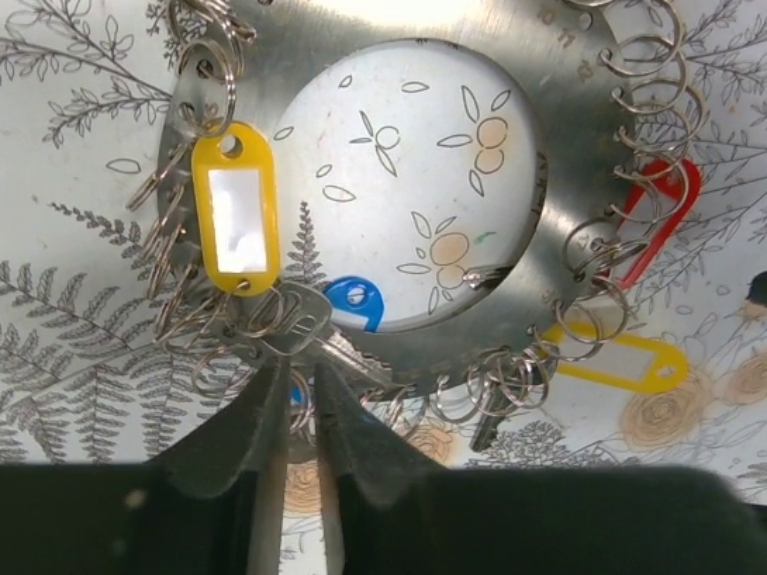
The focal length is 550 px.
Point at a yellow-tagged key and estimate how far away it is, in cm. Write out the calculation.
Location: (234, 175)
Edge pixels: (229, 129), (244, 294)
Size in the image = √((244 − 229)² + (294 − 129)²) = 166 px
True size ≈ 4.6 cm
Depth = focal length × true size ÷ size in the image = 550 × 4.6 ÷ 166 = 15.2 cm
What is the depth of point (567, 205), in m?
0.17
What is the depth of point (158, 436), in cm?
18.8
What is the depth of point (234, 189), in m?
0.15
